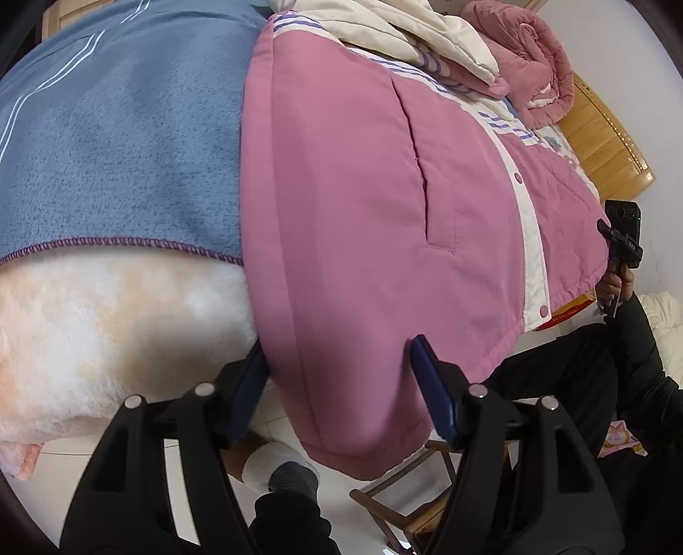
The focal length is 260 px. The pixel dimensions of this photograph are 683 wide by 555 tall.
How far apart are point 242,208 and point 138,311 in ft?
0.170

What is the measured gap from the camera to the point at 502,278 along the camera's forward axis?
0.154m

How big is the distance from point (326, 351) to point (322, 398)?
0.020 m

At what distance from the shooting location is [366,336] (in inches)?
3.73

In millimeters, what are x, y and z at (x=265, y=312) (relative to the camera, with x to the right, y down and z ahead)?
(-27, 14, 88)

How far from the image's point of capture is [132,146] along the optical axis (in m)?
0.066

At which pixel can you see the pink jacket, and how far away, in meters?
[363,222], 0.099 meters

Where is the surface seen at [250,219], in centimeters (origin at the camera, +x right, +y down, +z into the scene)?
(-3.1, -1.8, 8.4)

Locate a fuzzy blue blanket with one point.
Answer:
[111,141]

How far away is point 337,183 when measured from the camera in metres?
0.093

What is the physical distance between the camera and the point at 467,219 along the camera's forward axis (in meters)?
0.135

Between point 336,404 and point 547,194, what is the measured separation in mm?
378

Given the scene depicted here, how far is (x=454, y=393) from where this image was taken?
72mm

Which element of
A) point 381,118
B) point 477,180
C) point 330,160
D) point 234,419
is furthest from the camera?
point 477,180

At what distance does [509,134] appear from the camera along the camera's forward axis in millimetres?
290

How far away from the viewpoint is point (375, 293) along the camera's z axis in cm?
10.0

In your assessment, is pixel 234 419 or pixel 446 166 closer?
pixel 234 419

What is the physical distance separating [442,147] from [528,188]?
0.197 m

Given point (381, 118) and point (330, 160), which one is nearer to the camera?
point (330, 160)
